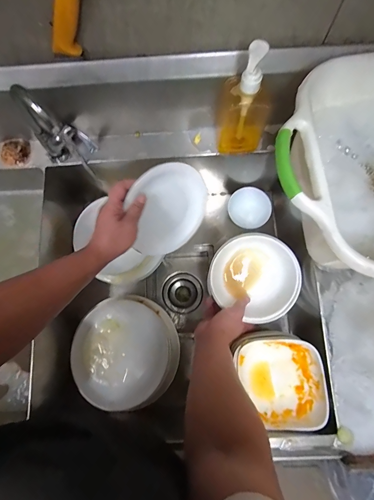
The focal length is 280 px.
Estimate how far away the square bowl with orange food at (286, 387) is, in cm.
51.9
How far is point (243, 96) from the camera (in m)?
0.460
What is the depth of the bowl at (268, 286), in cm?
61.0
